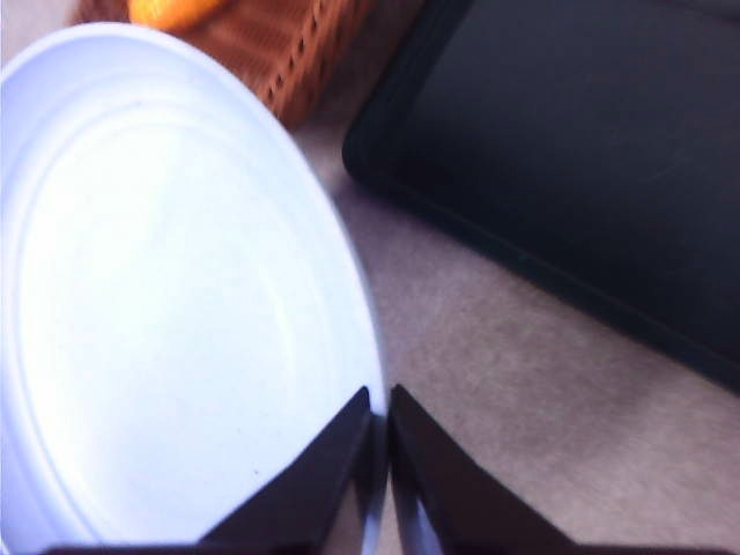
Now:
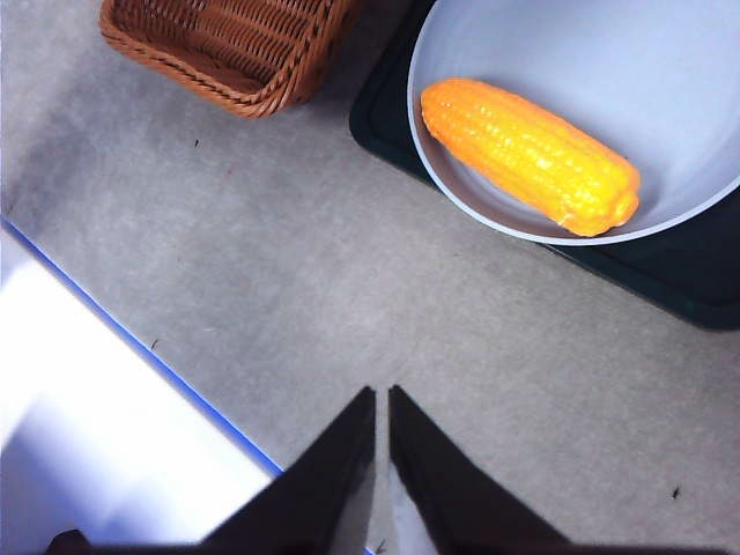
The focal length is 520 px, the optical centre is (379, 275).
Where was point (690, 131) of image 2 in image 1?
out of view
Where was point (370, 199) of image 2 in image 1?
[365, 240]
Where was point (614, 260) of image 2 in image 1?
[659, 322]
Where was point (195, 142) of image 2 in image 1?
hidden
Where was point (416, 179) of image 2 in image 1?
[419, 219]
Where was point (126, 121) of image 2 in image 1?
hidden
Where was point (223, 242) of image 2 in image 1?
hidden
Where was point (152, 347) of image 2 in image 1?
hidden
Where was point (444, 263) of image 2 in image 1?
[451, 318]
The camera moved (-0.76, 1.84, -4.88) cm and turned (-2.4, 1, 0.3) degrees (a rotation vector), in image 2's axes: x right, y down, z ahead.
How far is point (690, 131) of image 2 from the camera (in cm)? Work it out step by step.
Match in image 1: out of view, so can't triangulate
Depth by eye ≈ 27.8 cm
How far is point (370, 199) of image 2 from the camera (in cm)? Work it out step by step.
Match in image 1: (365, 240)
Lens distortion: small
Corrected for the turn = (365, 240) rotated by (2.4, -1, -0.3) degrees = (356, 218)
Shift in y = 218 − 199 = 19 px
Pixels from centre = 218 − 275 = -57 px
Depth = (focal length × move down − pixels from centre × move ahead) ÷ shift = (520 × 1.84 − (-57) × (-4.88)) ÷ 19 = (956.8 − 278.16) ÷ 19 = 678.64 ÷ 19 = 35.7 cm
